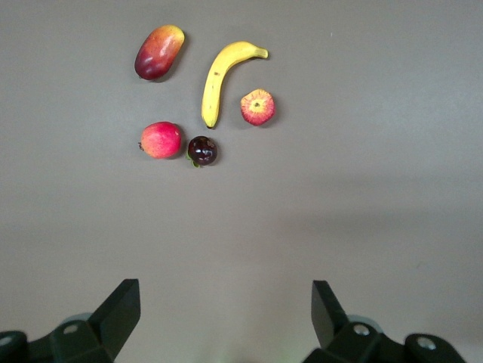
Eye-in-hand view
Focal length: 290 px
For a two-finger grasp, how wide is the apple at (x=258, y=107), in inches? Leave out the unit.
2.6
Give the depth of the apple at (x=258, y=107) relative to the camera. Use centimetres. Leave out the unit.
55.6
